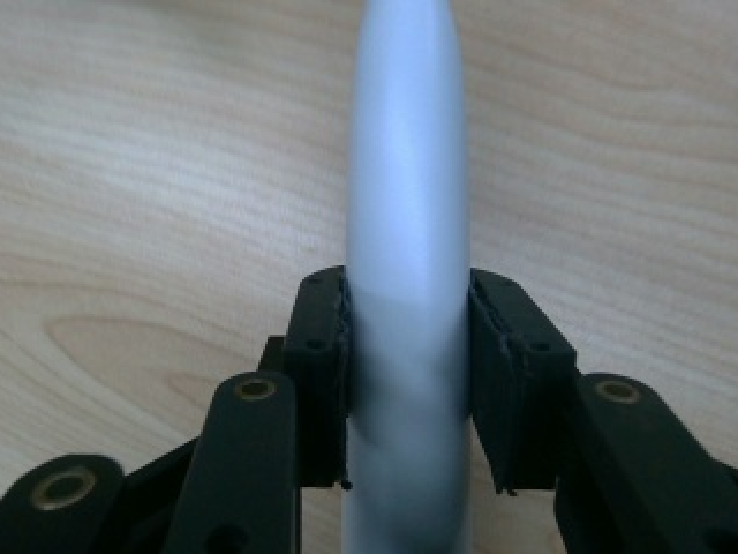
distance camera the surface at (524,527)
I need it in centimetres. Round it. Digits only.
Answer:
13
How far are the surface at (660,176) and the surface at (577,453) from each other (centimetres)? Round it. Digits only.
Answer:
11
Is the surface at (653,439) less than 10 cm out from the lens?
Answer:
yes
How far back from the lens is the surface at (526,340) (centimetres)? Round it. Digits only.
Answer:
8
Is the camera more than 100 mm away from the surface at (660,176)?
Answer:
yes
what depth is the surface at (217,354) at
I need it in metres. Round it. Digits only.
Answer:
0.14
